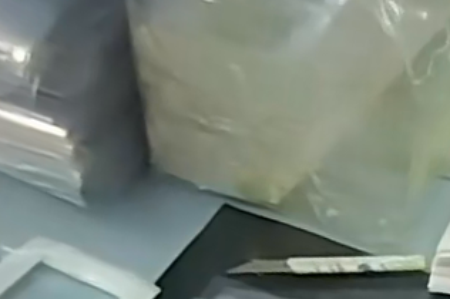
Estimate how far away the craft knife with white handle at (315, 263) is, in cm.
45.2
